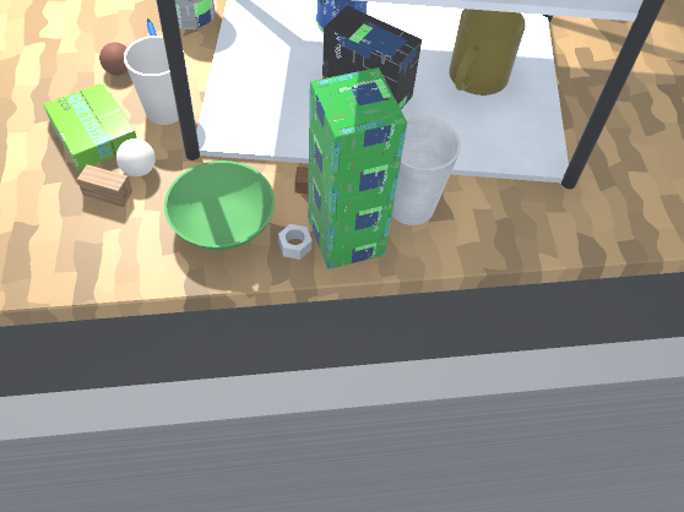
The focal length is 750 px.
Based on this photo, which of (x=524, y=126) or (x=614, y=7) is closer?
(x=614, y=7)

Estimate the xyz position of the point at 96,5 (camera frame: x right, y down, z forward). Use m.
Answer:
(-0.336, -0.343, 1.019)

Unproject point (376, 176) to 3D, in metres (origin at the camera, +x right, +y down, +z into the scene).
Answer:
(0.032, -0.073, 0.689)

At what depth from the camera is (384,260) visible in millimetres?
805

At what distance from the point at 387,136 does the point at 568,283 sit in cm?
104.1

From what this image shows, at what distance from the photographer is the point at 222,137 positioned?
88.2cm

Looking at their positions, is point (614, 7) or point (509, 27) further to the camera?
point (509, 27)

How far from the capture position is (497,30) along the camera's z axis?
0.944 meters

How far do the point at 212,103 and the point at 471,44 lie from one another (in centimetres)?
31.9

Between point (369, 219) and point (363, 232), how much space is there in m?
0.019

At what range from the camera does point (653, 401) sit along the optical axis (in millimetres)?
369

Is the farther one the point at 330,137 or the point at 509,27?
the point at 509,27

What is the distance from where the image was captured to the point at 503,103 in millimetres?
935

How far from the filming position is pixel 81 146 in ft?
2.754

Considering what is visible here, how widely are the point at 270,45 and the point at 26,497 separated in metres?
0.722

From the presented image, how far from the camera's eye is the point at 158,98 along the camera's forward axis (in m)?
0.857

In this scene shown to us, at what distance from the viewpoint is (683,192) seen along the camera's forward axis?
2.881ft

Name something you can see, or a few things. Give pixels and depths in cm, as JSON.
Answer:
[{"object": "bowl", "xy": [220, 205], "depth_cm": 83.1}, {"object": "cup", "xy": [152, 86], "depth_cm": 83.8}, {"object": "box", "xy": [90, 125], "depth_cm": 85.8}]
